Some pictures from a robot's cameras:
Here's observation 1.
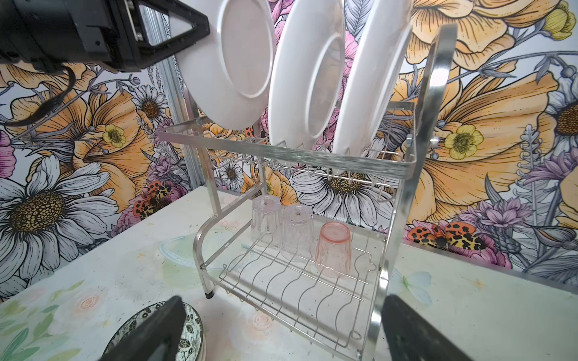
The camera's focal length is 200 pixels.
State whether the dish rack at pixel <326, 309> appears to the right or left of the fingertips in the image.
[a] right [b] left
[a]

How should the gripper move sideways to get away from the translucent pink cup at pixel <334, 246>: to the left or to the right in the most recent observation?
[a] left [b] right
[a]

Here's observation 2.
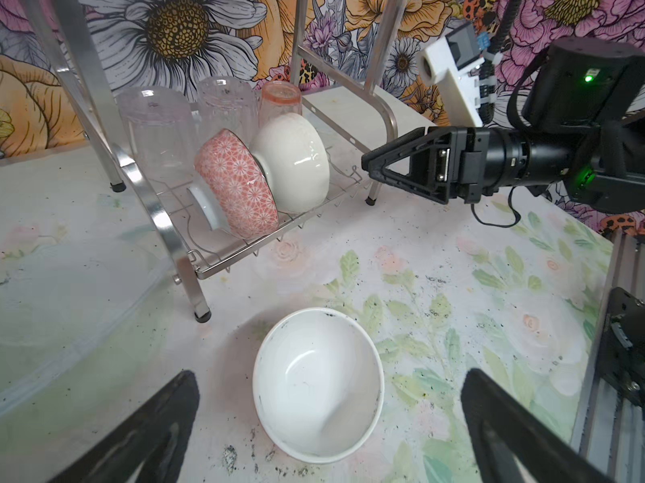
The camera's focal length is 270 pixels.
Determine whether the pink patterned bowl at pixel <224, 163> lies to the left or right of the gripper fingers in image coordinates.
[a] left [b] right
[a]

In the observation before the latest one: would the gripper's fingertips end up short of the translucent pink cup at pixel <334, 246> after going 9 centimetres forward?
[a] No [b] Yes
[b]

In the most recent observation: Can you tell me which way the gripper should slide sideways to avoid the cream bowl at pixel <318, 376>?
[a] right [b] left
[a]

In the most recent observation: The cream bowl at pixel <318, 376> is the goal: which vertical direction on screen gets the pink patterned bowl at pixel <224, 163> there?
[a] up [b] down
[b]

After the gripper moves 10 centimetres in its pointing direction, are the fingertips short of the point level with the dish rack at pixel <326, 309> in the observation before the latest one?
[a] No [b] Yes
[b]

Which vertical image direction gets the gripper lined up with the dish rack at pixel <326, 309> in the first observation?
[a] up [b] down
[b]

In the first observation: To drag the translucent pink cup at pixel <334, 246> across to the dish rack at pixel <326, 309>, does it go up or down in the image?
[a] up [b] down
[b]

